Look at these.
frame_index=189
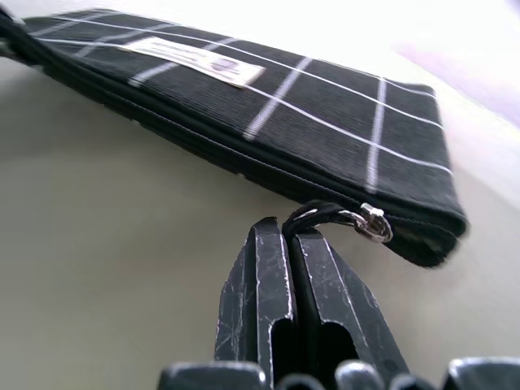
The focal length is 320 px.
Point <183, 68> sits 15.4 centimetres from the camera.
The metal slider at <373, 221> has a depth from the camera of 9.5 centimetres.
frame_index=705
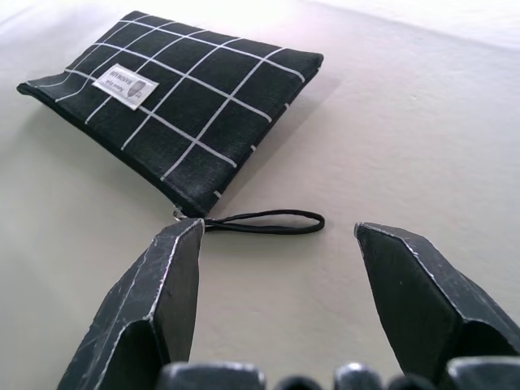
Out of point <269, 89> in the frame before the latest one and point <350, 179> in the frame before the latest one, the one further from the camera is point <269, 89> in the frame before the latest one.
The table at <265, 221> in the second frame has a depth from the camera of 17.6 centimetres.
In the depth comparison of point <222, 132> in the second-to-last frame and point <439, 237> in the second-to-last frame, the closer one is point <439, 237> in the second-to-last frame.
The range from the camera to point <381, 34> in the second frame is 23.3 centimetres.
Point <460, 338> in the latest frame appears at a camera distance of 5.8 centimetres.
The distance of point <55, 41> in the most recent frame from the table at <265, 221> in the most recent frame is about 34.6 centimetres.
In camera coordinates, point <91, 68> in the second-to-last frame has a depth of 14.2 centimetres.
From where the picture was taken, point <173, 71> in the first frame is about 14.8 centimetres away.
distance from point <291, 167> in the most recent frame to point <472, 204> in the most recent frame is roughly 9.5 centimetres
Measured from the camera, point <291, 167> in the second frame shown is 19.0 centimetres away.
